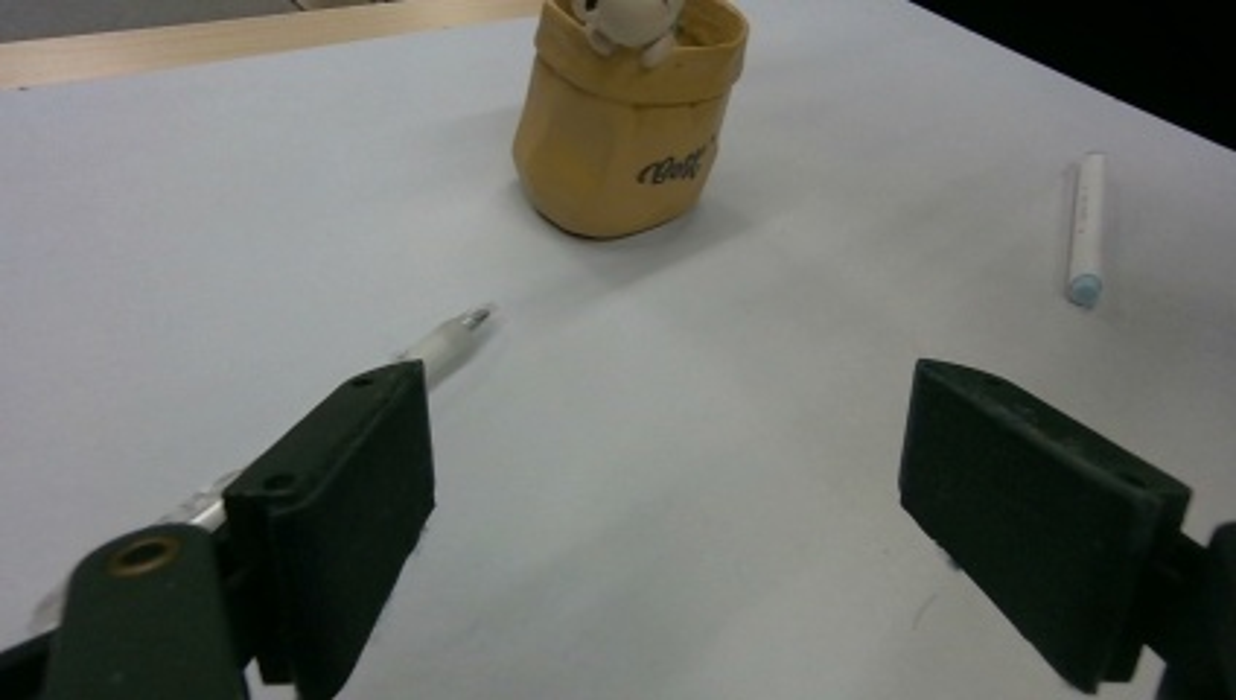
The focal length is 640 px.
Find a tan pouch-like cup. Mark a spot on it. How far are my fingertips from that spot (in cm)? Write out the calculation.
Where the fingertips would meet: pixel (671, 392), depth ≈ 11.4 cm
Tan pouch-like cup: pixel (619, 123), depth ≈ 22.1 cm
Ahead = object depth - fingertip depth = 22.1 - 11.4 = 10.7 cm
Right of the fingertips ≈ -0.9 cm
Down from the fingertips ≈ -8.7 cm
Distance = √(ahead² + right² + down²) = √(10.7² + (-0.9)² + (-8.7)²) = 13.8 cm
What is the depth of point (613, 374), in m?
0.21
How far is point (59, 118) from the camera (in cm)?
26.0
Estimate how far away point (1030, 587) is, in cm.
7.5
